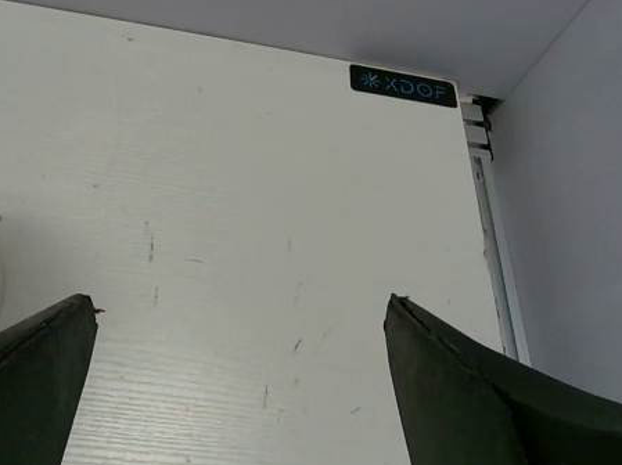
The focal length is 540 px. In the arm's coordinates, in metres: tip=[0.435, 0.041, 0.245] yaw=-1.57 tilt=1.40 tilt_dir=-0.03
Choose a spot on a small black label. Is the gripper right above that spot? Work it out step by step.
Small black label: at (370, 80)
Where the gripper would land: (186, 446)
Offset right in the picture ~ 0.151 m
Offset up in the picture ~ 0.341 m
Picture right, in the arm's axes = (cos(yaw), sin(yaw)) = (cos(-1.57), sin(-1.57)) = (0.001, -1.000)
Picture up, in the arm's axes = (-sin(yaw), cos(yaw)) = (1.000, 0.001)
Move = offset right * picture right + offset up * picture up = 0.151 * (0.001, -1.000) + 0.341 * (1.000, 0.001) = (0.341, -0.151) m
New position = tip + move = (0.435, 0.041) + (0.341, -0.151) = (0.776, -0.110) m
Distance to move = sqrt(0.341**2 + (-0.151)**2) = 0.373 m
Lined up (within 0.02 m)? 0.373 >= 0.02, so no
